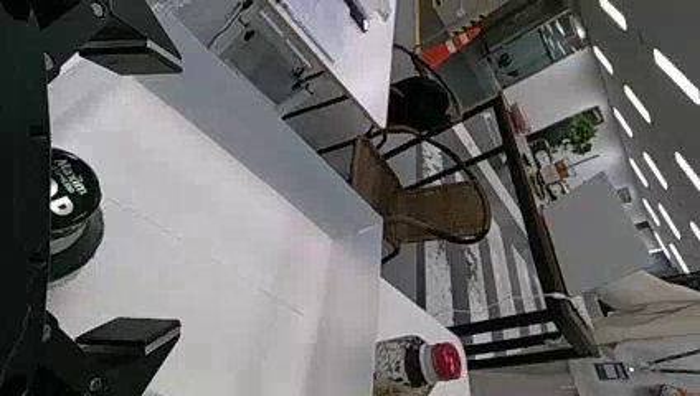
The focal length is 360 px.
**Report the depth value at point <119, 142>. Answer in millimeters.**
Point <119, 142> sits about 318 mm away.

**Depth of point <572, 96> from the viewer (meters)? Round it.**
I'd estimate 7.51 m.

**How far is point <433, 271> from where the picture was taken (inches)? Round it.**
Depth: 104 in.

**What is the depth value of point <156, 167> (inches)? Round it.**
It's roughly 13 in from the lens.

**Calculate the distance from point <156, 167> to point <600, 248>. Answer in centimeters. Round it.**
Close to 114 cm.

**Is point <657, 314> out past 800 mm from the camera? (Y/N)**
Y.

